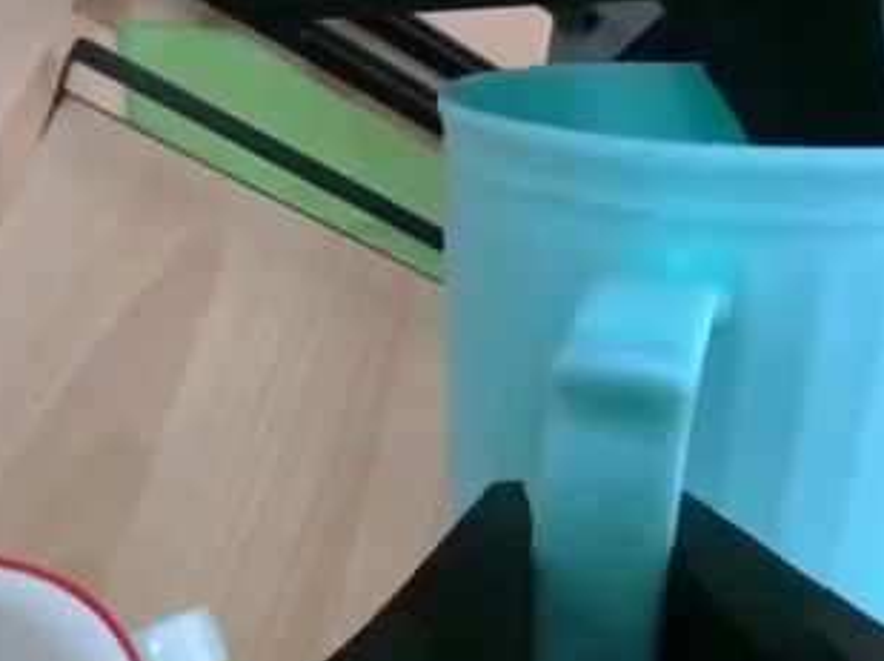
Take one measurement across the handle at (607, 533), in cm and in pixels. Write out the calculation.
Actual span ~ 1.3 cm
Edges: (536, 523), (672, 543)
Span in the image = sqrt((672 - 536)**2 + (543 - 523)**2) = 137 px
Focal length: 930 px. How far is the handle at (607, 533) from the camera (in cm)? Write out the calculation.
Depth = focal length * actual span / span in the image = 930 * 1.3 / 137 = 8.8 cm
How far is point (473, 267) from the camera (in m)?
0.124
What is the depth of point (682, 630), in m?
0.082
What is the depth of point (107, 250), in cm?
34.8
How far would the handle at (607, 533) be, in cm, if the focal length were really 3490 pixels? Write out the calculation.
Depth = focal length * actual span / span in the image = 3490 * 1.3 / 137 = 33.1 cm
